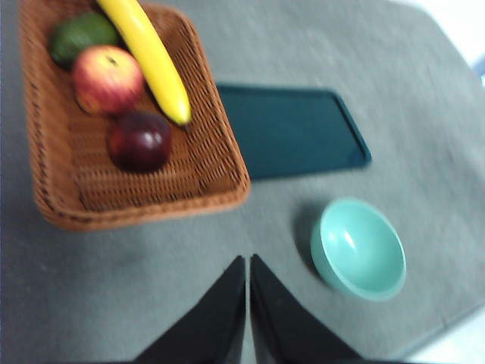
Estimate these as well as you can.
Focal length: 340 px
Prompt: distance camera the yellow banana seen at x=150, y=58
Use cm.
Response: 40.1 cm

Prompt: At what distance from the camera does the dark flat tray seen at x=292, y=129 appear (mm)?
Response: 528 mm

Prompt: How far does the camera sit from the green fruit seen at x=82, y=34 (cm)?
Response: 37.2 cm

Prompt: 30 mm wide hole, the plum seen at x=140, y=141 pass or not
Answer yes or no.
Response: No

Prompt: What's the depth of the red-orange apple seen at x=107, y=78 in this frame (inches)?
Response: 13.6 in

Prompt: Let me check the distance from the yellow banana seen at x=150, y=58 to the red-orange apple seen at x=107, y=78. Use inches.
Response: 2.9 in

